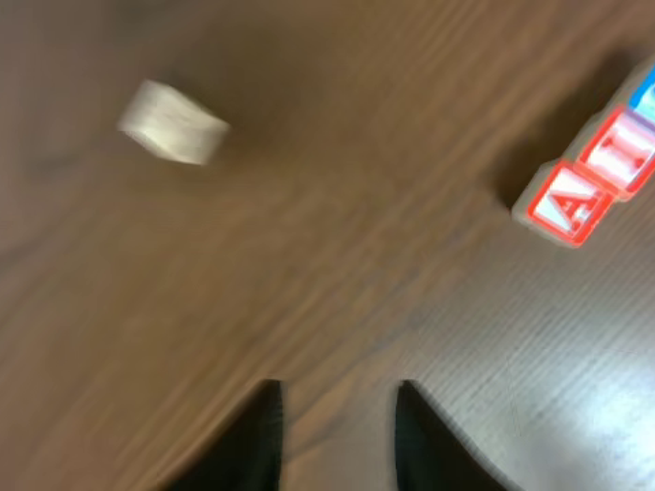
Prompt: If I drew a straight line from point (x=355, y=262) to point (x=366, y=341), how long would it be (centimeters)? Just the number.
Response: 4.6

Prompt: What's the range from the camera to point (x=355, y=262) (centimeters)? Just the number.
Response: 25.2

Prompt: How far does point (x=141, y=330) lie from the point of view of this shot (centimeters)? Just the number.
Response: 28.2

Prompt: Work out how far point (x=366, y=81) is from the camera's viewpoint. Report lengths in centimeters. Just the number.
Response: 24.4

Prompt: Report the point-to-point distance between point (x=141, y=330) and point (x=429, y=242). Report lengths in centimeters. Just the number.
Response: 18.7

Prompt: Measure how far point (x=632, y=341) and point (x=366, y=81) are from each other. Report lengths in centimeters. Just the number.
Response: 19.8

